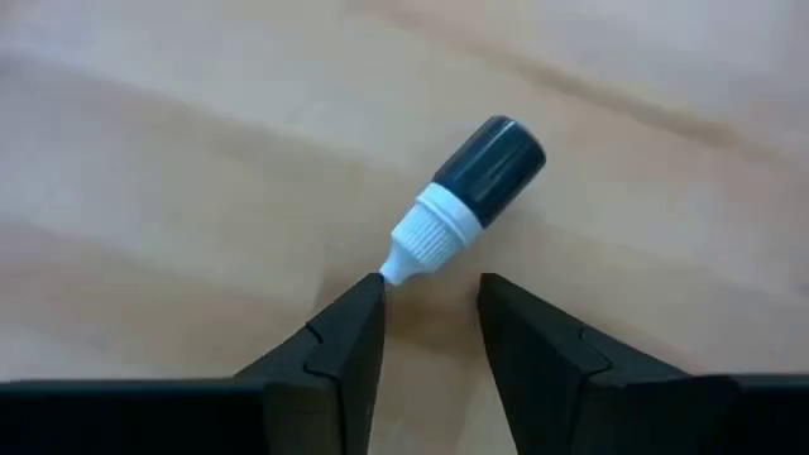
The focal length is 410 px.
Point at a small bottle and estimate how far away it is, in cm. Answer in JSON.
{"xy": [496, 163], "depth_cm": 8.3}
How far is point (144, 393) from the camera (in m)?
0.034
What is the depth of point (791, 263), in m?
0.103
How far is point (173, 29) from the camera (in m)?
0.095
